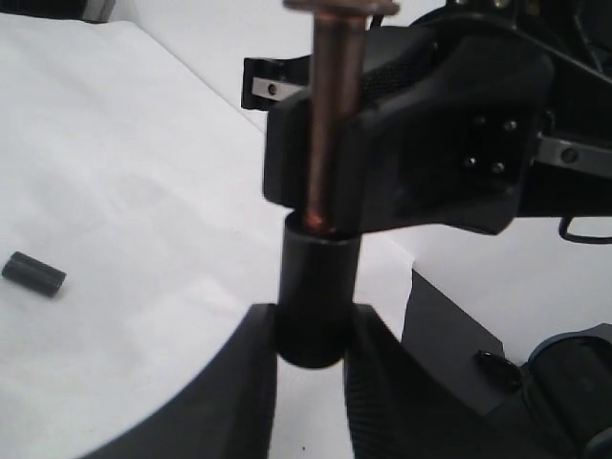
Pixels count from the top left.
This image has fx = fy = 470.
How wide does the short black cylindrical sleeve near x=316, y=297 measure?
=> Looks like 0.6 in.
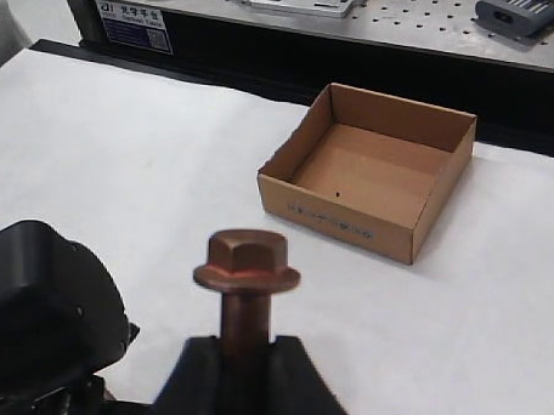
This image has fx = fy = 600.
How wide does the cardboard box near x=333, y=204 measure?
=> Looks like 6.2 in.
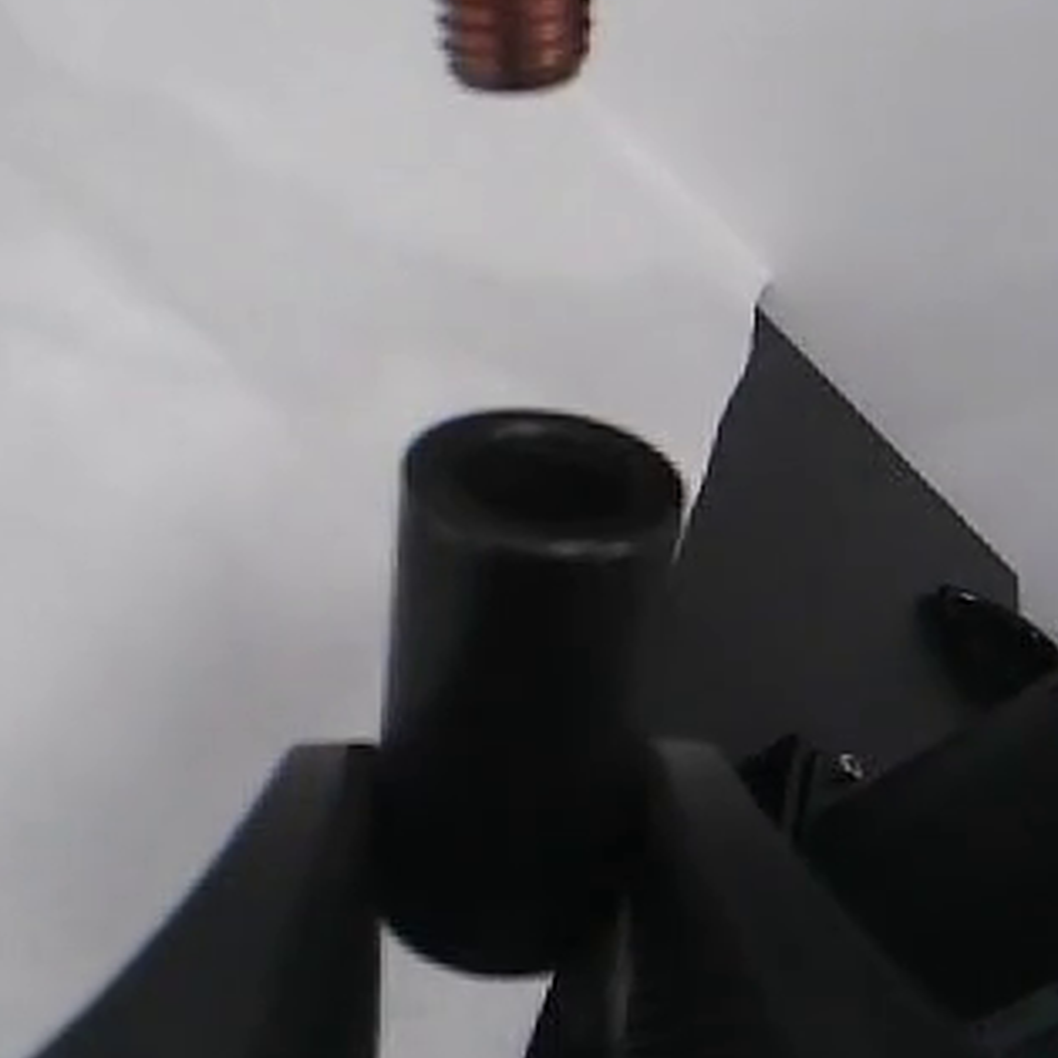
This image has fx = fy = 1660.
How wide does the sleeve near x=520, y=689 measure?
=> Looks like 0.6 in.
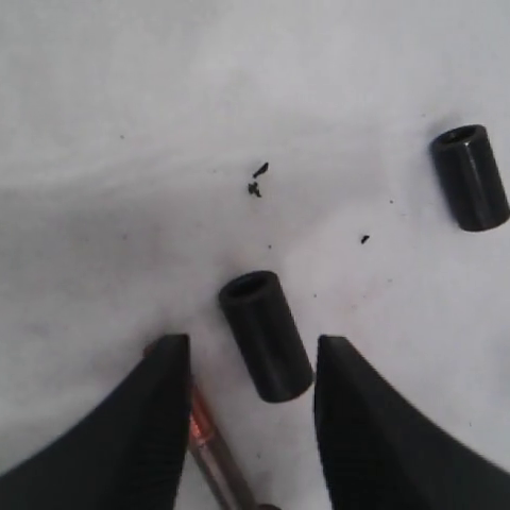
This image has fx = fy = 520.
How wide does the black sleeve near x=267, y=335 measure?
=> Looks like 0.7 in.
